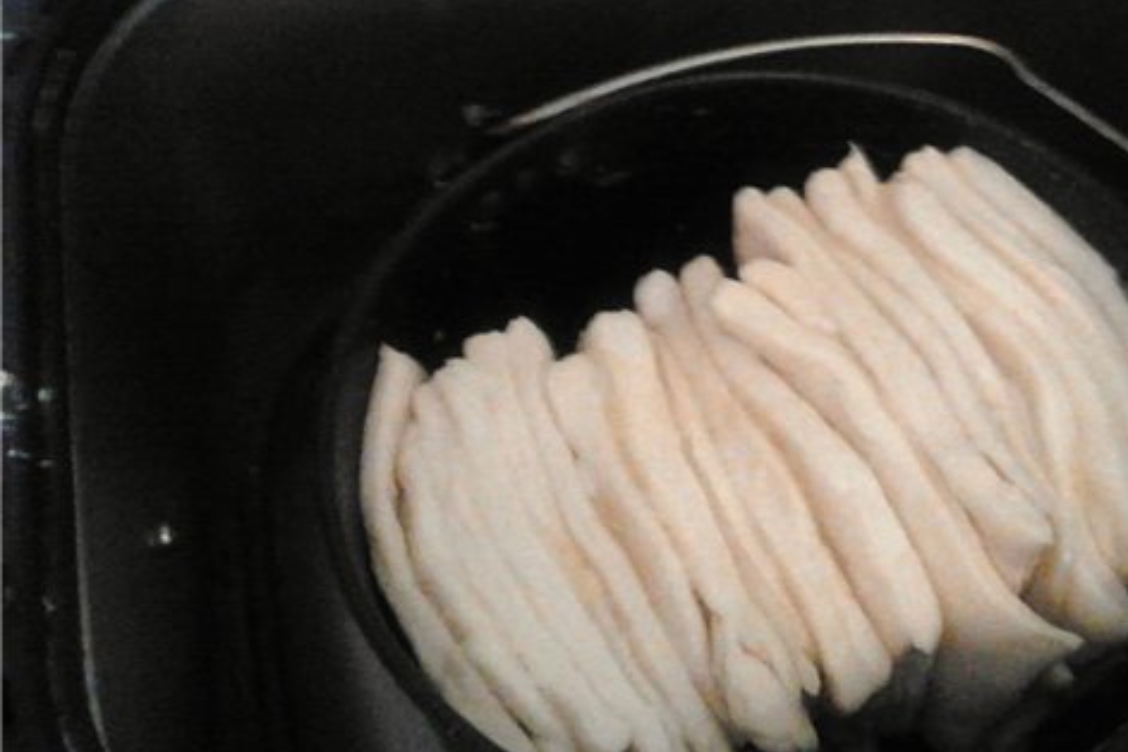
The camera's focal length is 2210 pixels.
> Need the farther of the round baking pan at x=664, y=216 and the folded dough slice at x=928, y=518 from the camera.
The round baking pan.
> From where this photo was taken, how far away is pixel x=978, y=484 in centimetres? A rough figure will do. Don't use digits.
Forty centimetres.
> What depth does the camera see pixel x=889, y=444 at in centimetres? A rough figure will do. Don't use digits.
Forty centimetres.
